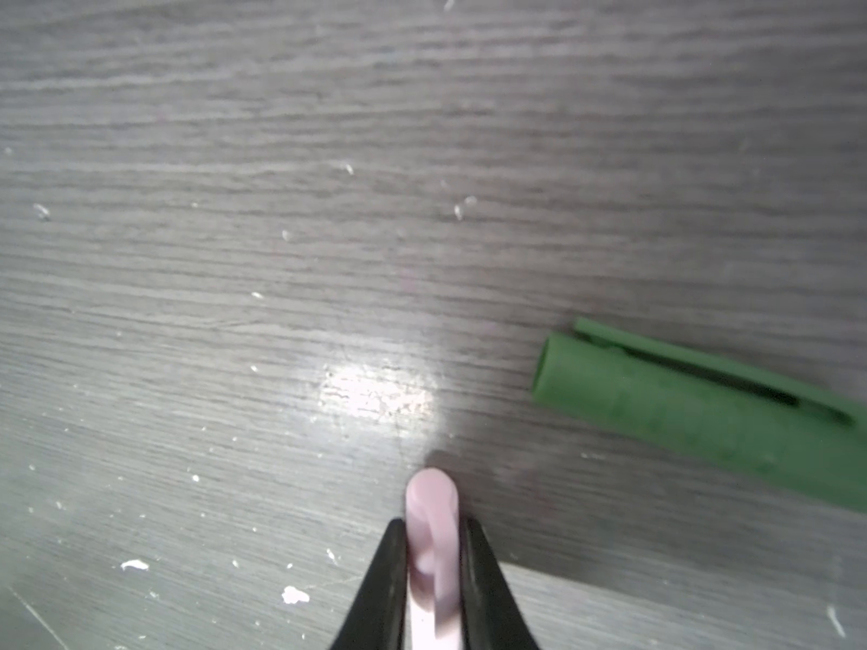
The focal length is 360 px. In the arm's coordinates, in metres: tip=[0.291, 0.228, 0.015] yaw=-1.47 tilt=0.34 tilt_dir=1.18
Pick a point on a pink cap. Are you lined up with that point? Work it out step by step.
Pink cap: pixel (432, 495)
Going straight down, the gripper lands at: (431, 536)
Error right in the image: about 0.000 m
Error up in the image: about 0.014 m
Image right, in the arm's axes = (cos(yaw), sin(yaw)) = (cos(-1.47), sin(-1.47)) = (0.101, -0.995)
Image up, in the arm's axes = (-sin(yaw), cos(yaw)) = (0.995, 0.101)
Move = error right * image right + error up * image up = 0.000 * (0.101, -0.995) + 0.014 * (0.995, 0.101) = (0.014, 0.001) m
Target = tip + move = (0.291, 0.228) + (0.014, 0.001) = (0.305, 0.229) m
Distance to move = sqrt(0.014^2 + 0.001^2) = 0.014 m
Lined up (within 0.02 m)? 0.014 < 0.02, so yes
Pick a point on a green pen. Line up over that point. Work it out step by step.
Green pen: pixel (731, 414)
Going straight down, the gripper lands at: (431, 536)
Error right in the image: about 0.055 m
Error up in the image: about 0.045 m
Image right, in the arm's axes = (cos(yaw), sin(yaw)) = (cos(-1.47), sin(-1.47)) = (0.101, -0.995)
Image up, in the arm's axes = (-sin(yaw), cos(yaw)) = (0.995, 0.101)
Move = error right * image right + error up * image up = 0.055 * (0.101, -0.995) + 0.045 * (0.995, 0.101) = (0.050, -0.050) m
Target = tip + move = (0.291, 0.228) + (0.050, -0.050) = (0.341, 0.178) m
Distance to move = sqrt(0.050^2 + (-0.050)^2) = 0.071 m
Lined up to begin with (within 0.02 m)? 0.071 >= 0.02, so no
